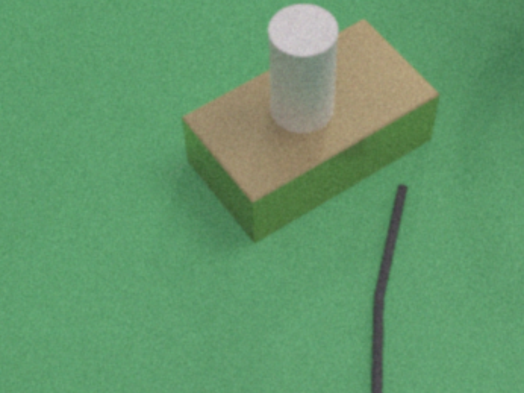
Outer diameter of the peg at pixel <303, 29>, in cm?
2

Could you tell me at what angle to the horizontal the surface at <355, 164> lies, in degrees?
90

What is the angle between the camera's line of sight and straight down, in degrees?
35

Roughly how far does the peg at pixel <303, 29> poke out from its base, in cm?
3

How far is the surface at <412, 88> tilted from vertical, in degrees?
90

